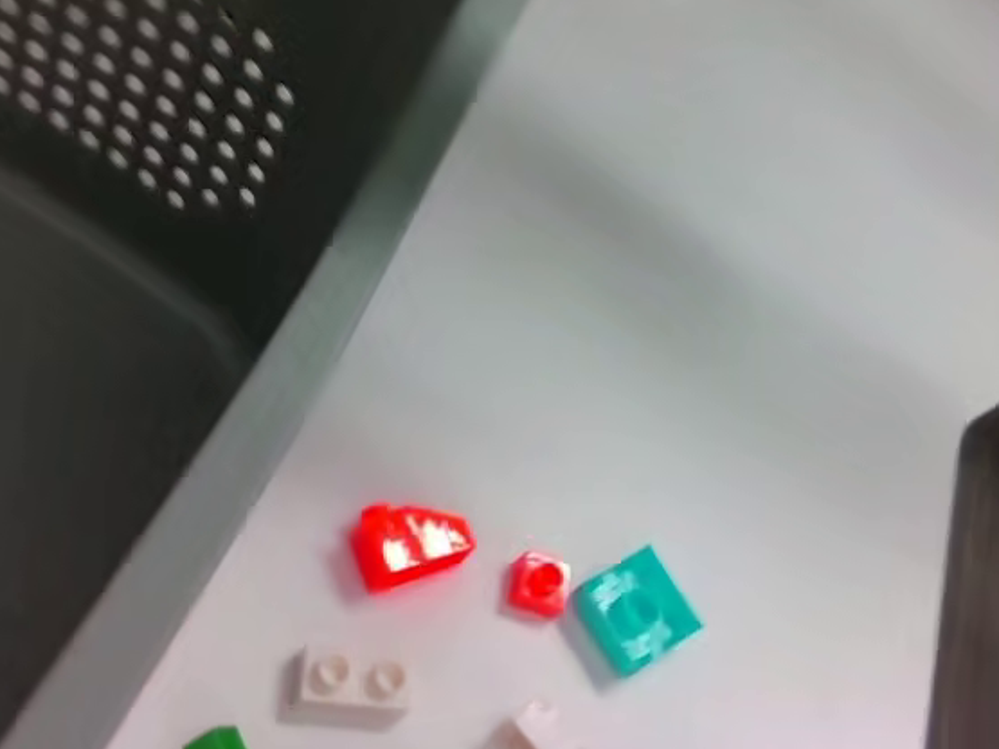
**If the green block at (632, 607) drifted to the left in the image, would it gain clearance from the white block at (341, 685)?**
no

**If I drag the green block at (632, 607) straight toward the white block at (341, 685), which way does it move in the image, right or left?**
left

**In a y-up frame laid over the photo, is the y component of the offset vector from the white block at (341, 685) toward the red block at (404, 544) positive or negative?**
positive

